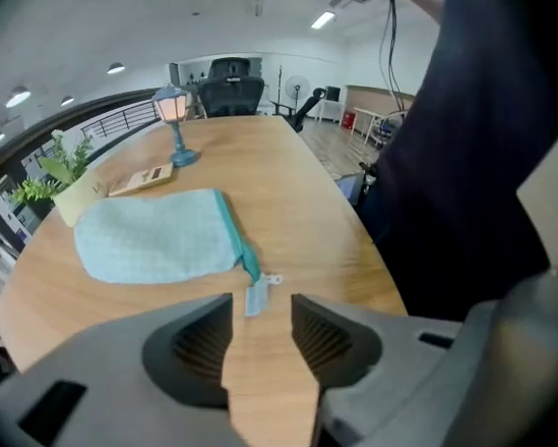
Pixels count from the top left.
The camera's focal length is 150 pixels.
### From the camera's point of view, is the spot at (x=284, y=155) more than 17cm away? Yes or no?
Yes

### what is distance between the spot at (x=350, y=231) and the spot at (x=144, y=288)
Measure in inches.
I'd say 11.4in.

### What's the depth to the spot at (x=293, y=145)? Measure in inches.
Depth: 18.2in.

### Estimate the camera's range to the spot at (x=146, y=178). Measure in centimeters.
It's 24.8cm away.

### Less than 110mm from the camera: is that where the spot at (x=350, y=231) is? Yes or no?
No

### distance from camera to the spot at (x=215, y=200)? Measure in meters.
0.234m.

